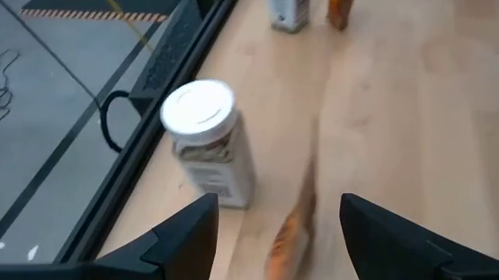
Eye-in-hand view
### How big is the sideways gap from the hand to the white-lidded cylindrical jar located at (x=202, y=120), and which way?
4.0 cm to the left, approximately.

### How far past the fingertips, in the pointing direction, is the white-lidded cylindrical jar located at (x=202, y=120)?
Approximately 7.1 cm.

